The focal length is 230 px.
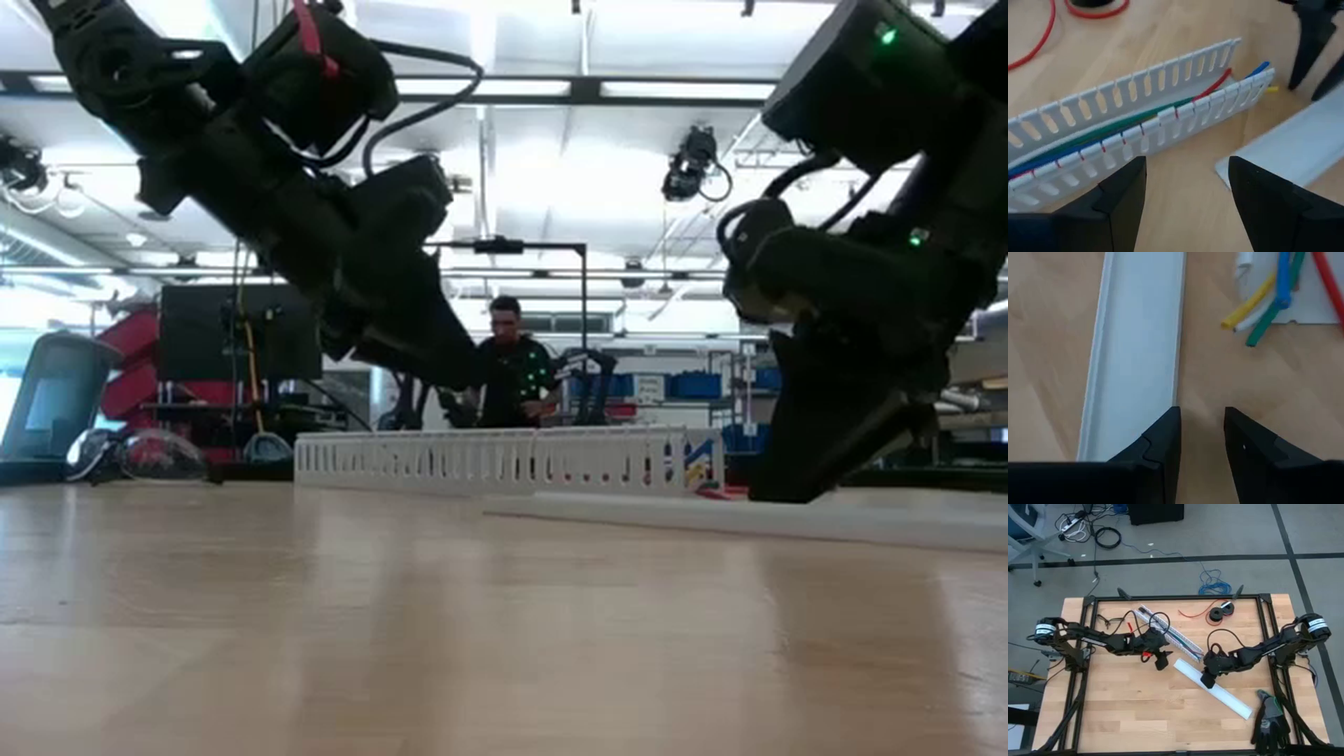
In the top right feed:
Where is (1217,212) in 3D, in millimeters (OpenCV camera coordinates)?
(31, 65, 171)

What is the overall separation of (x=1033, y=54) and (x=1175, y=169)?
0.20 m

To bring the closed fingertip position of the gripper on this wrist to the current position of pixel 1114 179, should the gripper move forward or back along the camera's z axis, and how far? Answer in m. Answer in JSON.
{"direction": "back", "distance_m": 0.031}

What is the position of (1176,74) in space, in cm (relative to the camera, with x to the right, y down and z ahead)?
(0.0, -5.0, 22.0)

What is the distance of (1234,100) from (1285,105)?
0.07m

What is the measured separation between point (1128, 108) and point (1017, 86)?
118 millimetres

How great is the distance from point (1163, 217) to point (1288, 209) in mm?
119

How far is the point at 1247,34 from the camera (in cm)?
28.8

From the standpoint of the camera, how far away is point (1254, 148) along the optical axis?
201 mm

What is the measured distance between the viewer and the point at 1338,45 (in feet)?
0.95

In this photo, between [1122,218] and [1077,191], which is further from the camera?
[1077,191]

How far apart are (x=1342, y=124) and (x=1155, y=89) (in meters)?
0.18

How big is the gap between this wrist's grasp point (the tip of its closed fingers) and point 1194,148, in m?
0.09

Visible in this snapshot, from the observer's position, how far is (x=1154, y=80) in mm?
194

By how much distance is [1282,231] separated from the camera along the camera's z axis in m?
0.07

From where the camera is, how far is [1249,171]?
0.09 meters

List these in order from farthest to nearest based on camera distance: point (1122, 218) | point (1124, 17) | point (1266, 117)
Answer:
point (1124, 17)
point (1266, 117)
point (1122, 218)

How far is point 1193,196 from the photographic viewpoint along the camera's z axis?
176mm

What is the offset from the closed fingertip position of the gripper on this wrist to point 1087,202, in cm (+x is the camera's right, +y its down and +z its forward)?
(-3.2, 0.1, -4.7)

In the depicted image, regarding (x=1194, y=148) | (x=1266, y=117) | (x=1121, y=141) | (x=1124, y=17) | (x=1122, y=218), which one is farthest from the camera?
(x=1124, y=17)

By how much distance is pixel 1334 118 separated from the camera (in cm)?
22.3

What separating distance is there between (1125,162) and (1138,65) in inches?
4.65

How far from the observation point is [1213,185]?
0.18 m

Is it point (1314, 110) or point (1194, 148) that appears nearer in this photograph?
point (1194, 148)

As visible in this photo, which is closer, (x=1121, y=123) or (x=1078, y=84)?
(x=1121, y=123)

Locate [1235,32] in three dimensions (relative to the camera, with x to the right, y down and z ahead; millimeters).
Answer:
(74, -118, 288)

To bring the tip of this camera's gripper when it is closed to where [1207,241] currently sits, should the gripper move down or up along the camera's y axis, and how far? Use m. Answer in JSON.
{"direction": "down", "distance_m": 0.062}
